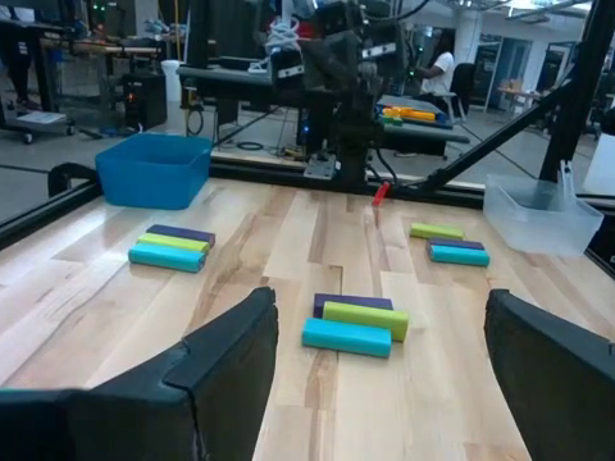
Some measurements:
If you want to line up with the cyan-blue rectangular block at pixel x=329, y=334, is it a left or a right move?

left

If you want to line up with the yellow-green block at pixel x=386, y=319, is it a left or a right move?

right

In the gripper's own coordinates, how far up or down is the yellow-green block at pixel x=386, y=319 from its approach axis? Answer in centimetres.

down 14.1

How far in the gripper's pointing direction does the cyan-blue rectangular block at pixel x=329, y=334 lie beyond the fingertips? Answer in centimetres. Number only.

20.2

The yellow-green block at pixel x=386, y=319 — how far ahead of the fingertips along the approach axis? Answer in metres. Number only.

0.224

